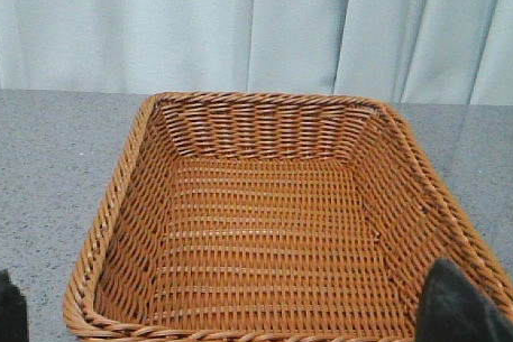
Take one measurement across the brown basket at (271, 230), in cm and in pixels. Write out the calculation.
Actual size ≈ 24.0 cm
Edges: (86, 241), (480, 239)
Size in the image = √((480 − 86)² + (241 − 239)²) = 394 px
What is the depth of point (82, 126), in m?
0.621
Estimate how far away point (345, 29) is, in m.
0.679
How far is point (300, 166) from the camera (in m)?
0.539
